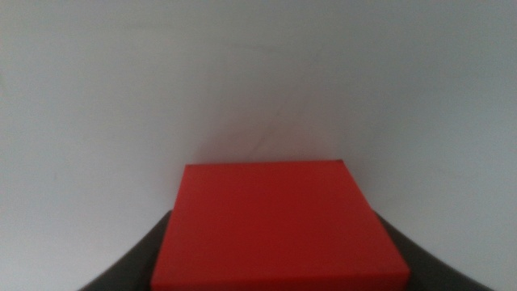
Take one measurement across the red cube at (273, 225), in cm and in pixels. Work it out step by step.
Physical size ≈ 5.6 cm
Endpoints: (168, 225), (381, 225)
Apparent size = 381 − 168 = 213 px
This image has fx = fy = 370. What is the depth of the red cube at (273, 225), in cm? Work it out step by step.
Depth = focal length × physical size ÷ apparent size = 370 × 5.6 ÷ 213 = 9.7 cm
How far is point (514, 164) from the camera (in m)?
0.13
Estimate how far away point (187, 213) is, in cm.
9.7
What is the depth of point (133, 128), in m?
0.11
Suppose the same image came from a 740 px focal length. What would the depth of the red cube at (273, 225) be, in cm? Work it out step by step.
Depth = focal length × physical size ÷ apparent size = 740 × 5.6 ÷ 213 = 19.5 cm
